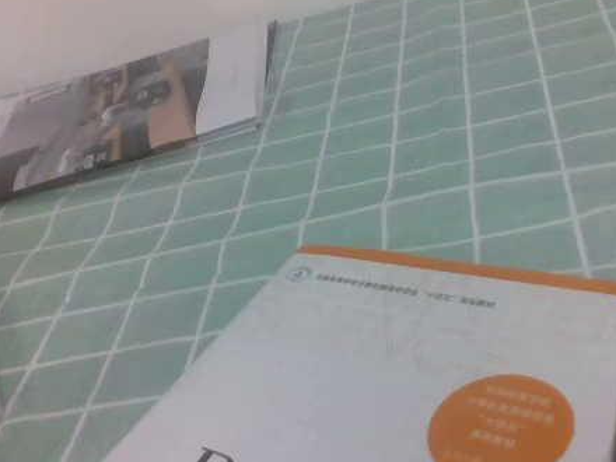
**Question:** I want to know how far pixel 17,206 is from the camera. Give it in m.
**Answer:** 0.605 m

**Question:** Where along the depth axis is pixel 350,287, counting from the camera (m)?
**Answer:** 0.377 m

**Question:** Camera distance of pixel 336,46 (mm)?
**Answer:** 664 mm

